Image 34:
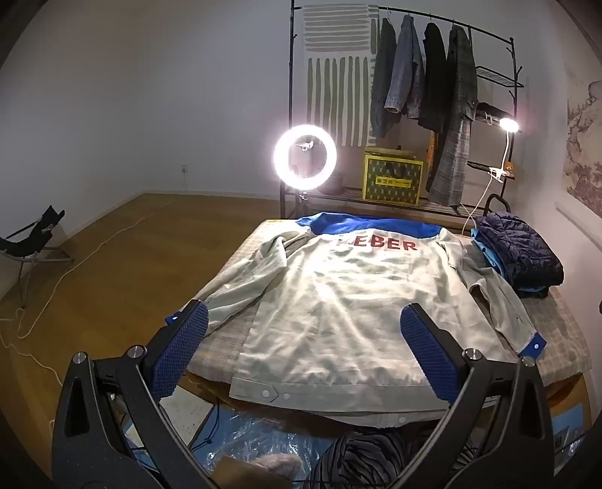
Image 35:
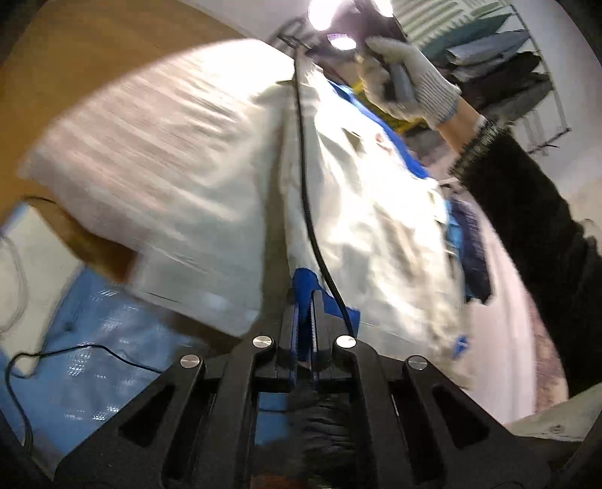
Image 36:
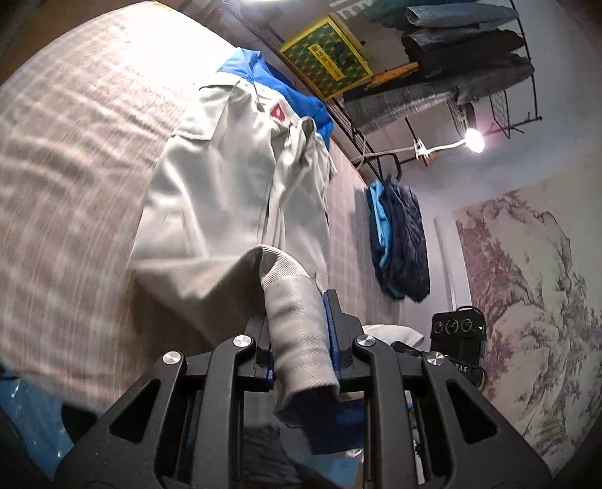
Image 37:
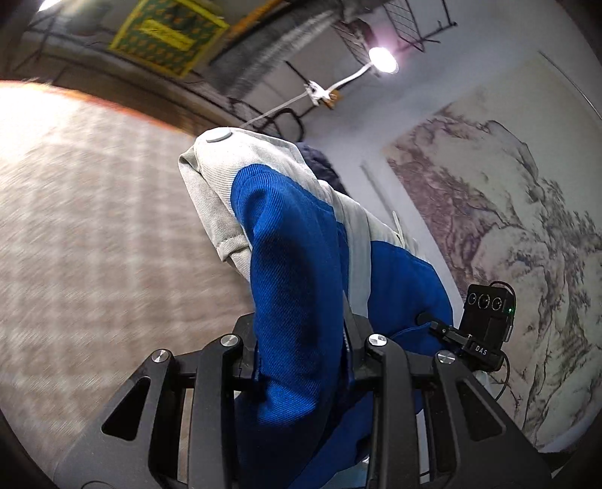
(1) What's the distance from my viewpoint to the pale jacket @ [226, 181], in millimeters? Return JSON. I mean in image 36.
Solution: {"result_mm": 254}
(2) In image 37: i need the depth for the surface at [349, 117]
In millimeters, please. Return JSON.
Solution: {"result_mm": 1400}
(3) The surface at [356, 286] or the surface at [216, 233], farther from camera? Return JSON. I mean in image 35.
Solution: {"result": "surface at [356, 286]"}
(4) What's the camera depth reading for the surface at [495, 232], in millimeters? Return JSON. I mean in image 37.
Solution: {"result_mm": 812}
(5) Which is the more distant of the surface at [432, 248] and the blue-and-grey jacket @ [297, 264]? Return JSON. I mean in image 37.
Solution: {"result": "surface at [432, 248]"}
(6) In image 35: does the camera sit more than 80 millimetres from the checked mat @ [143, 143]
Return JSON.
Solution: {"result": true}
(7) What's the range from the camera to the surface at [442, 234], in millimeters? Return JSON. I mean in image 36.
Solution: {"result_mm": 1318}
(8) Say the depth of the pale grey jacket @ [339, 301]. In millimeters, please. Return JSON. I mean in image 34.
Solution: {"result_mm": 490}
